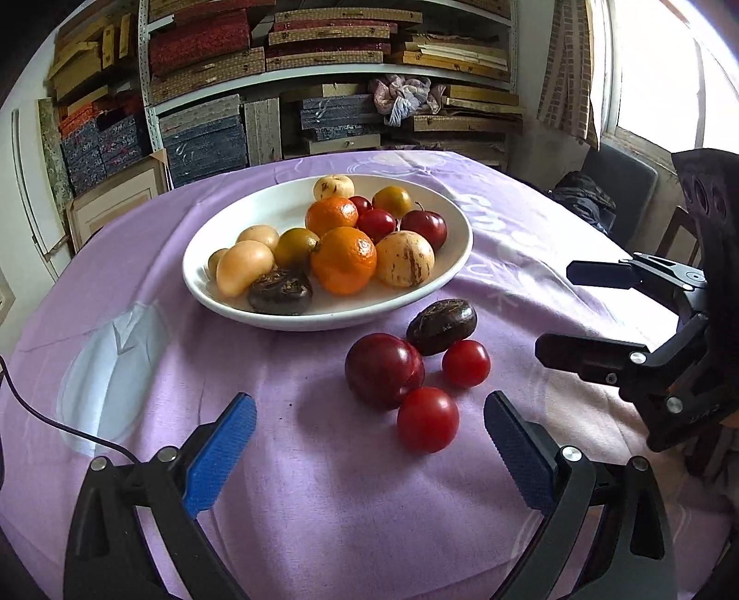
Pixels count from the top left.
If the dark fruit near x=447, y=321 were picked up and set down at the white plate near x=281, y=207, it would have traveled across the image to the left.
Relative to the white plate near x=281, y=207, the small red tomato near x=427, y=415 in camera depth is closer.
If the robot picked up the small red tomato near x=427, y=415, it would carry it to the white plate near x=281, y=207 by moving it to the left in the frame.
The depth of the dark fruit near x=447, y=321 relative to the white plate near x=281, y=207, from the camera's perspective: closer.
The small red tomato near x=427, y=415 is the target; the vertical direction the white plate near x=281, y=207 needs to travel in the image is down.
versus the white plate near x=281, y=207, the orange fruit near x=345, y=257 in camera depth: closer
